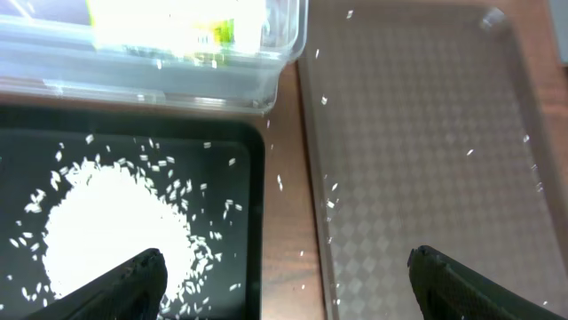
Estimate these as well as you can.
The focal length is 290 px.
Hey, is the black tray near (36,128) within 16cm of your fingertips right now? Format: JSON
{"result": false}

